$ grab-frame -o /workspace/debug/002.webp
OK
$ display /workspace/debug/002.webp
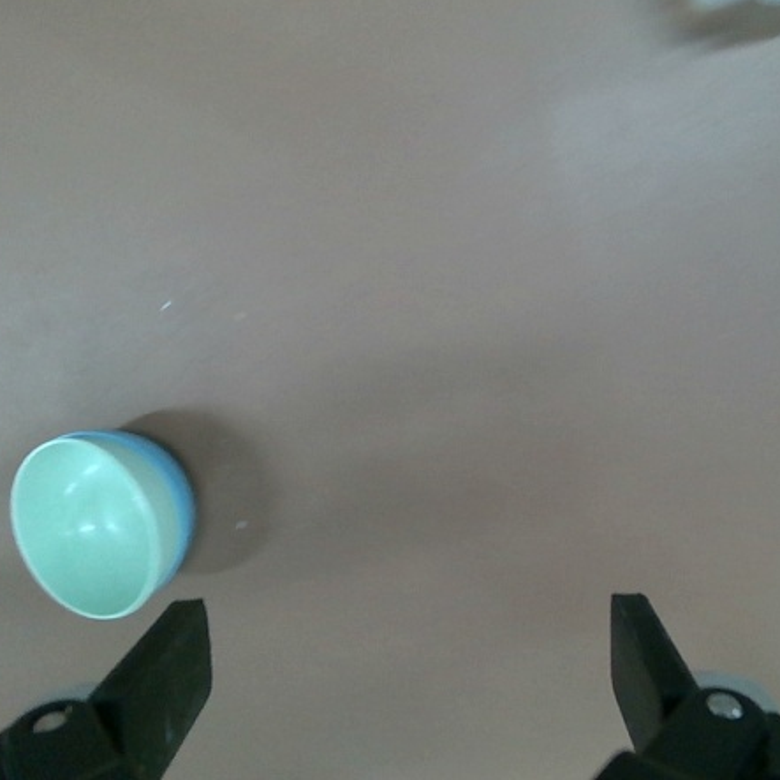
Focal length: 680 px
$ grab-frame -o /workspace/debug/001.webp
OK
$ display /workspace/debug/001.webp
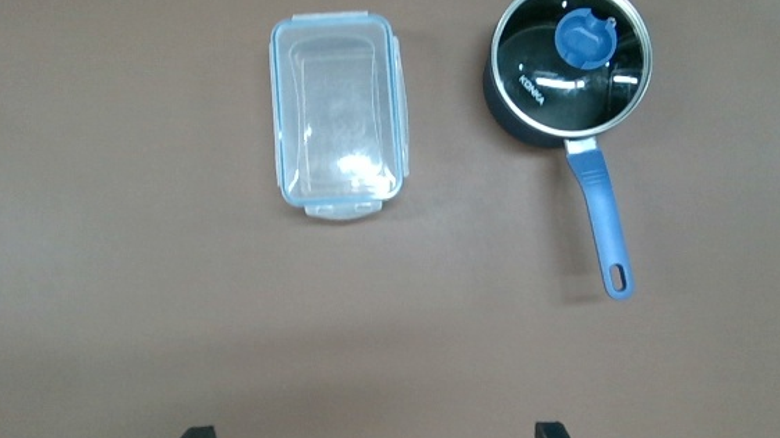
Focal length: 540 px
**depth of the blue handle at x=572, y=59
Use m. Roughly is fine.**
Looks like 0.53 meters.

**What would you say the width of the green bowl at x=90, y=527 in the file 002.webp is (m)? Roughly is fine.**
0.13 meters

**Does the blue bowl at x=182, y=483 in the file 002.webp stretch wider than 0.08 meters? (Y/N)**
Y

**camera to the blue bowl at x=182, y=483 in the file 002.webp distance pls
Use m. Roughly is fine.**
Somewhere near 0.50 meters.

